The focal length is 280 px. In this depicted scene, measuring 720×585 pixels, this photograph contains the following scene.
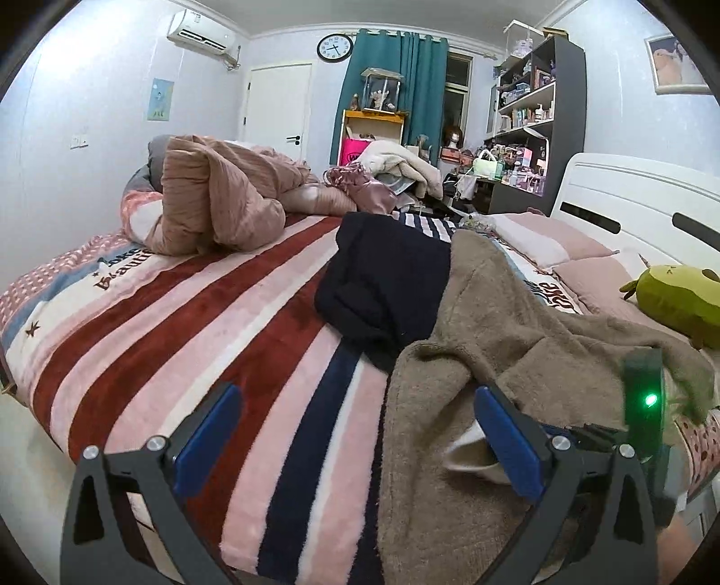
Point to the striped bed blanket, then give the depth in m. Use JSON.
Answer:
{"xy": [189, 324], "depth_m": 0.336}

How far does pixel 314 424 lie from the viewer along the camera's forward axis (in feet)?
0.801

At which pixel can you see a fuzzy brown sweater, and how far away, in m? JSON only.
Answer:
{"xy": [504, 342], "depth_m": 0.285}

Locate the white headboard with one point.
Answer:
(630, 203)

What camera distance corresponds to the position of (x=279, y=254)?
61.6 centimetres

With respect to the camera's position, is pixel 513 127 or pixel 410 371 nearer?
pixel 410 371

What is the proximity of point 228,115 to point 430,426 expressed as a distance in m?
3.589

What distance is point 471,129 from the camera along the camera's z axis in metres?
2.402

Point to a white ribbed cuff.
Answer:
(468, 450)

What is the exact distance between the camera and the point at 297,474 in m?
0.194

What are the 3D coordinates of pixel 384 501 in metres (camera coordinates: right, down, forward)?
(0.017, 0.142, 0.160)

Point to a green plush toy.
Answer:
[680,302]

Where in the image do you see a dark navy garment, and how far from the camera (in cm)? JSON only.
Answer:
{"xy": [387, 279], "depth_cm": 37.1}

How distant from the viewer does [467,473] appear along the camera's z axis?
194mm

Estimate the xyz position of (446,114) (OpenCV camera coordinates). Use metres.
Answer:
(0.937, -2.069, 2.401)

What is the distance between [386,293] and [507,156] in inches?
88.21

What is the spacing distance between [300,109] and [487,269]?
10.523 feet

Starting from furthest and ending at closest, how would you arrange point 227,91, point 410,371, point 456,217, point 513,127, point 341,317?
point 227,91 > point 513,127 > point 456,217 > point 341,317 > point 410,371

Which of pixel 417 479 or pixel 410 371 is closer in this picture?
pixel 417 479

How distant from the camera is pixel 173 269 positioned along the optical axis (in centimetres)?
46.5

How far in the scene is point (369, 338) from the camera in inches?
13.41

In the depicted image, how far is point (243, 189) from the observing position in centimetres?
53.9

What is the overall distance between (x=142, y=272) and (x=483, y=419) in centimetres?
61.4
